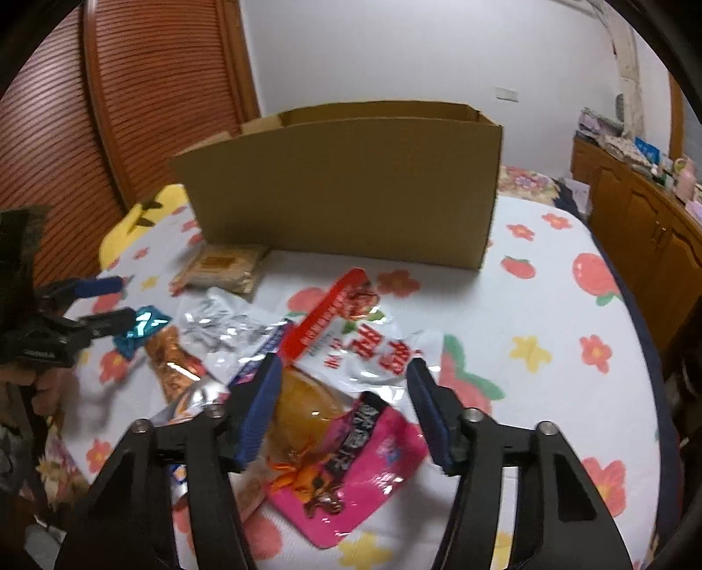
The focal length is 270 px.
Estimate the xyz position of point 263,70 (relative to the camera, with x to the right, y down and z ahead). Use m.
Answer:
(-0.652, -1.795, 1.583)

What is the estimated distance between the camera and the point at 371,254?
0.771 ft

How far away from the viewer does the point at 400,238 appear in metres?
0.214

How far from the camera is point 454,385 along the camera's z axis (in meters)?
0.141

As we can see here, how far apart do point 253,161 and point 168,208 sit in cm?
59.6

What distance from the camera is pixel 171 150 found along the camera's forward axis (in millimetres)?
732

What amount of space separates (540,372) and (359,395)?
0.386ft

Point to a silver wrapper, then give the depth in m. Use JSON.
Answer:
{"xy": [219, 324], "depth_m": 0.179}

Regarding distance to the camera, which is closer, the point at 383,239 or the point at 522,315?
the point at 522,315

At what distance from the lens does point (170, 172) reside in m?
0.755

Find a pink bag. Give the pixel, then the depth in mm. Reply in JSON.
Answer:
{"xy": [351, 460], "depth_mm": 109}

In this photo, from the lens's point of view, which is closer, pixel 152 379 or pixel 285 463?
pixel 285 463

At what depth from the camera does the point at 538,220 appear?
25.9 centimetres

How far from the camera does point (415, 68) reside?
4.416 ft

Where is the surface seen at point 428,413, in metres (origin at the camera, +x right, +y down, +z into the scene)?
(0.030, 0.043, 0.084)

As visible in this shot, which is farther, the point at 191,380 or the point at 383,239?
the point at 383,239

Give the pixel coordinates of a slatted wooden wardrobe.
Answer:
(109, 109)

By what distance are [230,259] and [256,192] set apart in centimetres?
6.6

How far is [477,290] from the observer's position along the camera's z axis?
193mm

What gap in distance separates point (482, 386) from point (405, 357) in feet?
0.168
